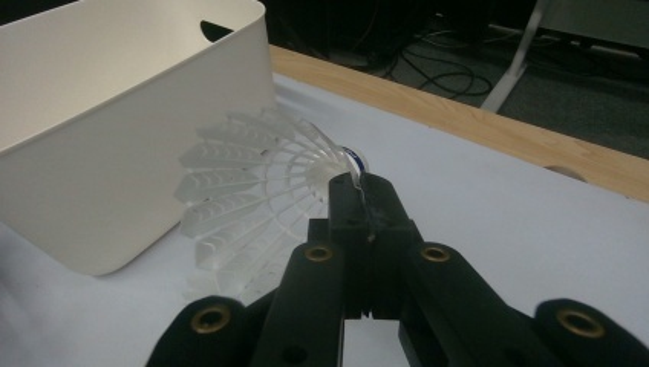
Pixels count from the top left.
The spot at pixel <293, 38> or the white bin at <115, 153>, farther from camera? the spot at pixel <293, 38>
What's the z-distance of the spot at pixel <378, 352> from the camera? approx. 239 mm
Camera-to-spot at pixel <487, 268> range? approx. 278 mm
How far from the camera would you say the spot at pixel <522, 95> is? approx. 1481 mm
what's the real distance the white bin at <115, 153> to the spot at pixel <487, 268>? approx. 299 mm
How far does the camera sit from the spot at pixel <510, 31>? approx. 1777 mm
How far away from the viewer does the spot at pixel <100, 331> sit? approx. 256 mm
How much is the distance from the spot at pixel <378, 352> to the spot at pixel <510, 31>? approx. 2044 mm
